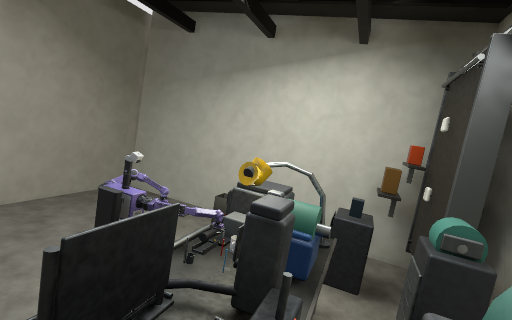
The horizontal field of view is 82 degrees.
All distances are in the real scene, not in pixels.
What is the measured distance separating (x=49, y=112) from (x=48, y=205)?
5.233ft

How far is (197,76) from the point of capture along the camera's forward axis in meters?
6.252

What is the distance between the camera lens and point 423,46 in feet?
15.593

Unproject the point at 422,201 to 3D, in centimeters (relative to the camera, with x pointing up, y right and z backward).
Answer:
(-59.6, 239.0, -423.2)

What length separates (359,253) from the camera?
377.1 centimetres

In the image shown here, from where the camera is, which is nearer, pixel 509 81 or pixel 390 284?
pixel 509 81

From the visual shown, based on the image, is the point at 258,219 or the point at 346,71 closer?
the point at 258,219

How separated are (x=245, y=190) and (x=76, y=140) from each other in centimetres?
433.6

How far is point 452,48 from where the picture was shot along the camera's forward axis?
461.5 centimetres

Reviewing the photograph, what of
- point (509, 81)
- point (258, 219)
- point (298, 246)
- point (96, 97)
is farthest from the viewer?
point (96, 97)

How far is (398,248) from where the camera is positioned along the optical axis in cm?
502.7

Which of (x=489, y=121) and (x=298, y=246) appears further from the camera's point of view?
(x=489, y=121)

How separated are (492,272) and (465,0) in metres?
3.487

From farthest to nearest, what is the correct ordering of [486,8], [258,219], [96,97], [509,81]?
[96,97]
[486,8]
[509,81]
[258,219]

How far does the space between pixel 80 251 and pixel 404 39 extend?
539.9 centimetres

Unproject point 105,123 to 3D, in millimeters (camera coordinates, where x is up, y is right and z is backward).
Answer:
(768, -3167, -6205)

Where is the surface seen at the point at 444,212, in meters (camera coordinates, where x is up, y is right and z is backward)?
(-0.552, 1.983, -3.101)

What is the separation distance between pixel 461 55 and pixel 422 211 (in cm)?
254.2

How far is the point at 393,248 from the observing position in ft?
16.583

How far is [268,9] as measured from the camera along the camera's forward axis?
539.6 cm

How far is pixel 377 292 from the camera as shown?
4.009 metres

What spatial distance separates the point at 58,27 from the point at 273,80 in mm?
3783

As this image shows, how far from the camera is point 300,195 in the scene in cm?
558.6
